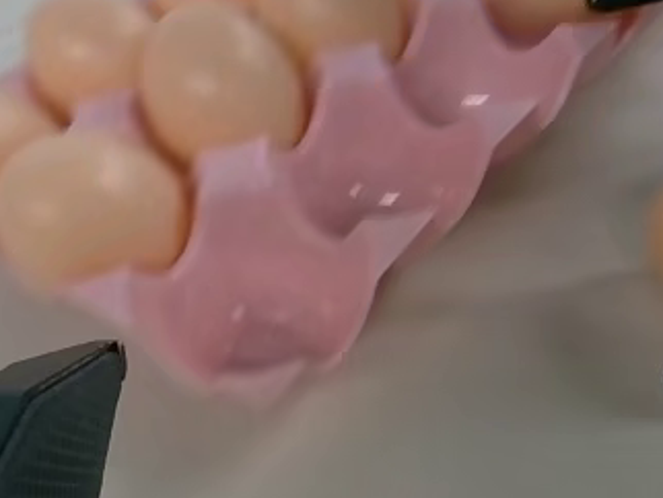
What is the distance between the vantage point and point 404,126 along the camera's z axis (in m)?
0.194

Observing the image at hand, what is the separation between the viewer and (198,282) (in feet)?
0.559

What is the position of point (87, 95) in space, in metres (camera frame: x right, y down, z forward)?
(-0.059, -0.037, 0.202)

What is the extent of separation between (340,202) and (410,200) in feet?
0.054

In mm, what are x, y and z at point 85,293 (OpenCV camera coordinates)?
(-47, 9, 157)

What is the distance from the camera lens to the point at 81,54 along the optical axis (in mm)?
202

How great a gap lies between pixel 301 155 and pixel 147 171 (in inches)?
1.45

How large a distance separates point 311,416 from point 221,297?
3.7 cm

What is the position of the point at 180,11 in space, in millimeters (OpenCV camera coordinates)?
(-35, -55, 192)

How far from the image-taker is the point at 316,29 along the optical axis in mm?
204

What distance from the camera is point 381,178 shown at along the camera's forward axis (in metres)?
0.195

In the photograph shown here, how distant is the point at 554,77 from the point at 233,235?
0.089 m

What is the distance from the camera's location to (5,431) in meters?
0.069

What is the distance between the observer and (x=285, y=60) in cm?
19.4

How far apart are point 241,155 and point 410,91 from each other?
58 mm

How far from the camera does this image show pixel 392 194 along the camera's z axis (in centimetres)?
19.4

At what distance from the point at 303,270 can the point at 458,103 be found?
7.3 cm

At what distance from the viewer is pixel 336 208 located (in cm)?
19.3
